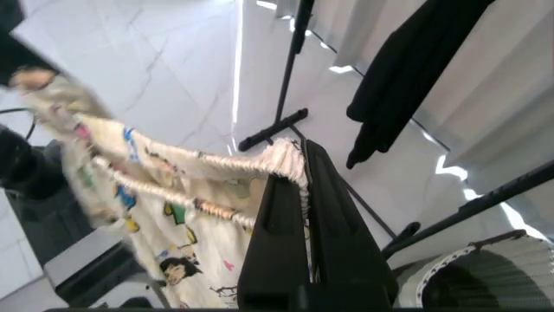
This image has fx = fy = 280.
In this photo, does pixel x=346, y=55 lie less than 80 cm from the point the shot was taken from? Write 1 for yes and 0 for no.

0

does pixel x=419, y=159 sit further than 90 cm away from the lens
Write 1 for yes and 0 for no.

1

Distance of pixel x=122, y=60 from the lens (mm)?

1399 mm or so.

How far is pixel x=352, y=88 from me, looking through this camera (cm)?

It's roughly 151.3 cm from the lens.

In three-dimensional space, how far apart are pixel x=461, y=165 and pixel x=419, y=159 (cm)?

It comes to 17.6 cm.

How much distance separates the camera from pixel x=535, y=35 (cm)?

It's roughly 87.1 cm from the lens.

